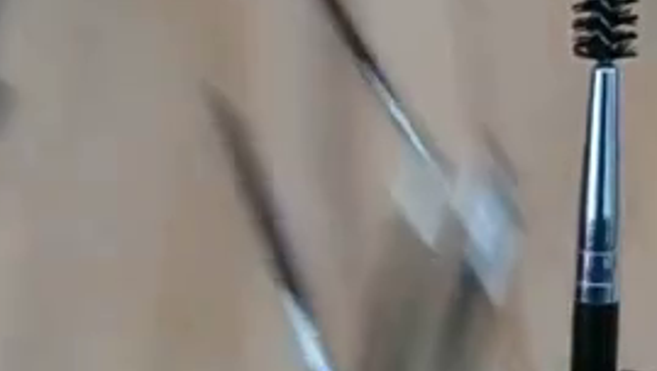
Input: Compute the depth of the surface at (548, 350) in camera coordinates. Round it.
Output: Maybe 23cm.
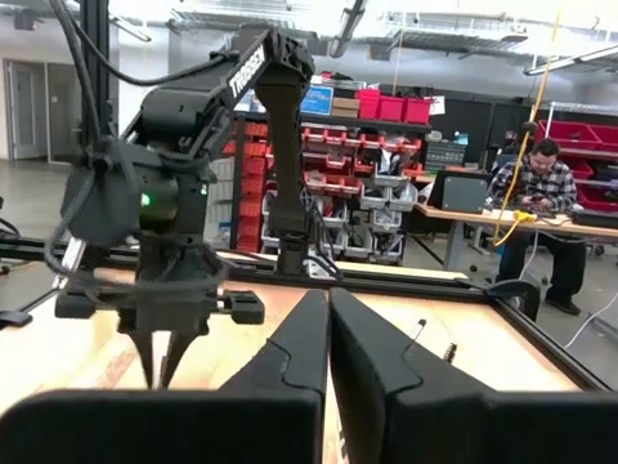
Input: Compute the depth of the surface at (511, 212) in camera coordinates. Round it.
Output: Maybe 233cm.
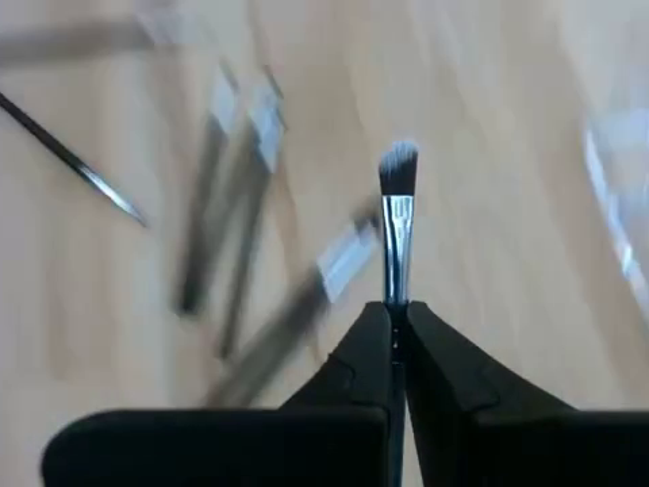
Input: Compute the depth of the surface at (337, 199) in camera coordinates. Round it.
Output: Maybe 23cm.
